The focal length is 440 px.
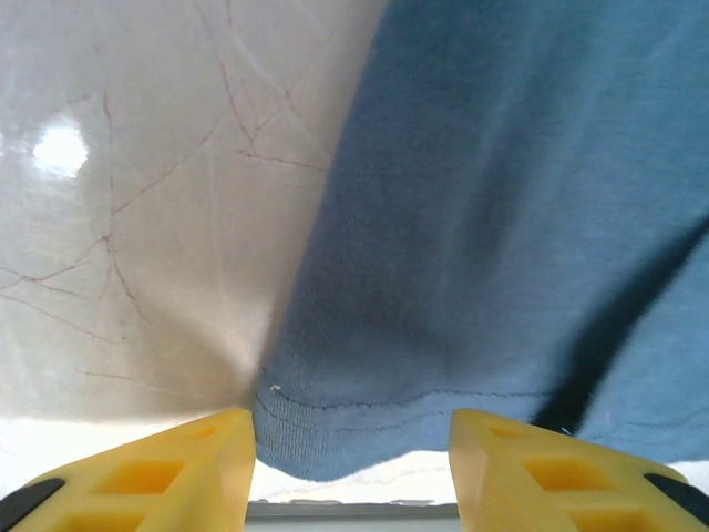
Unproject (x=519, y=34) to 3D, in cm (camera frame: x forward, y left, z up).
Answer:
(6.3, -2.5, 3.4)

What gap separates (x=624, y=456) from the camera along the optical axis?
0.069m

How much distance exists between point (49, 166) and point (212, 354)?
4.5 cm

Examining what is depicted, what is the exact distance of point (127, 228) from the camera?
0.070 metres

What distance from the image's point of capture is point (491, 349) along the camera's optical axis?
0.096 metres

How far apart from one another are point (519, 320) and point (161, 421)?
0.270 ft

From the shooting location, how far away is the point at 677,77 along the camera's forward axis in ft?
0.241

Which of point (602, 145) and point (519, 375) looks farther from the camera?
point (519, 375)

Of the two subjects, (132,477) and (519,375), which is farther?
(519,375)

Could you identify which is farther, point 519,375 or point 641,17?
point 519,375

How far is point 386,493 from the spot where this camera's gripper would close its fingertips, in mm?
58

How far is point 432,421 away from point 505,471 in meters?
0.043

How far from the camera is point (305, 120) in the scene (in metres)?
0.066

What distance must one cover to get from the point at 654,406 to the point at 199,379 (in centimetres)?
11.5

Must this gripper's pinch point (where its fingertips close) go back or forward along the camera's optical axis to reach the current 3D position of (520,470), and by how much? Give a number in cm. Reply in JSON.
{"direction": "back", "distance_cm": 2.8}

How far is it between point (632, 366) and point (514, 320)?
0.119 ft

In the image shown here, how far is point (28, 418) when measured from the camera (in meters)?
0.089

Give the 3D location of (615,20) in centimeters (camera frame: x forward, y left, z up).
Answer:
(6.6, -4.1, 3.8)

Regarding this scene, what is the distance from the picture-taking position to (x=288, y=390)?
0.307 feet

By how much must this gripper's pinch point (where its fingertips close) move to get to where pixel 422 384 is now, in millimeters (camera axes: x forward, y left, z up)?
(4, -16, 9)

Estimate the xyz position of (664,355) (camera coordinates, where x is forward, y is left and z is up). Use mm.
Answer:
(103, -76, -21)

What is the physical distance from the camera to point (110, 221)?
0.226 ft

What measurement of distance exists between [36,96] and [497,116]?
6.7 cm

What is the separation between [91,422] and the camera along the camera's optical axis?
93mm

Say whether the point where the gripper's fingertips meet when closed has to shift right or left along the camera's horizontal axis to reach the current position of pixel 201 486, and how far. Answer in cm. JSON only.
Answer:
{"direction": "left", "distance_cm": 2.2}
